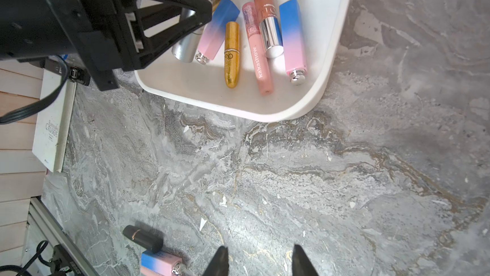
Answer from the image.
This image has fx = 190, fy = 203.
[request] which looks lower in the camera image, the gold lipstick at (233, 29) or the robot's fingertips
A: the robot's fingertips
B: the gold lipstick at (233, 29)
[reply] A
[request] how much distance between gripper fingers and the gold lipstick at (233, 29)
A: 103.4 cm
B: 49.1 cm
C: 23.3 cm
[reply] C
